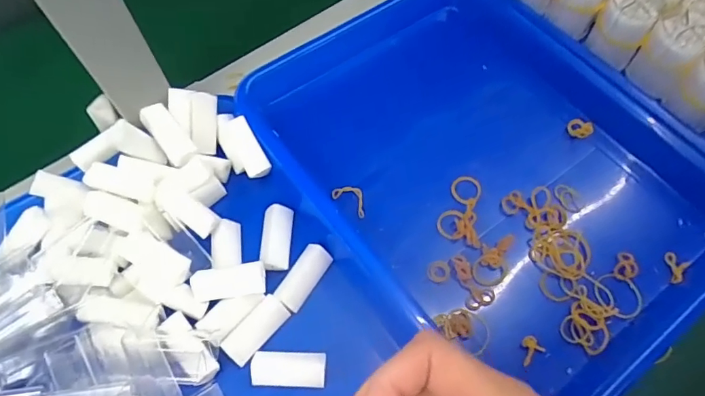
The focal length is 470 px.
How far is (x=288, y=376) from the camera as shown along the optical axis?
29.1 cm

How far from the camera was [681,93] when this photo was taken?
356mm

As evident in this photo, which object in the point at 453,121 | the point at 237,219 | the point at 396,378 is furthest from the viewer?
the point at 453,121

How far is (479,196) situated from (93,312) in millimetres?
272

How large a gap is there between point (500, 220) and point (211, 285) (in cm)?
20.6

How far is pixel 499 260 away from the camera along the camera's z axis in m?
0.327

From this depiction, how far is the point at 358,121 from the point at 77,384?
0.900ft

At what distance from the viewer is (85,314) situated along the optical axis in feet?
0.953

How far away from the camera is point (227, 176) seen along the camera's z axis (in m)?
0.361

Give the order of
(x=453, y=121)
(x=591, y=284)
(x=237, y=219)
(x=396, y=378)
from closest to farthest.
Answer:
1. (x=396, y=378)
2. (x=591, y=284)
3. (x=237, y=219)
4. (x=453, y=121)

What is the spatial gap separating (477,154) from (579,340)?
0.155m

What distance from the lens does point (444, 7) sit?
1.426 feet

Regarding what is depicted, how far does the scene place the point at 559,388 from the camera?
0.291 meters

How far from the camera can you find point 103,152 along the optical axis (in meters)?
0.335

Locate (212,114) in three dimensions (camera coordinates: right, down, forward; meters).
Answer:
(-0.106, -0.063, 0.358)

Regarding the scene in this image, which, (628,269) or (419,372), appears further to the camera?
(628,269)

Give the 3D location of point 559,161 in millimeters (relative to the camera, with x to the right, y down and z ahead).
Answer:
(162, -29, 368)

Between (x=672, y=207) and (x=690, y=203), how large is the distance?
0.042 ft

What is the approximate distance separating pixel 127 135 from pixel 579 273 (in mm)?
332

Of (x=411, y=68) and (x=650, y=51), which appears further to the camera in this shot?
(x=411, y=68)

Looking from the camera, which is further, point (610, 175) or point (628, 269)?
point (610, 175)

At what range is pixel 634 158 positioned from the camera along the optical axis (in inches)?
14.37

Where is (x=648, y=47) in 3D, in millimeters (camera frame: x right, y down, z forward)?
(230, -118, 367)
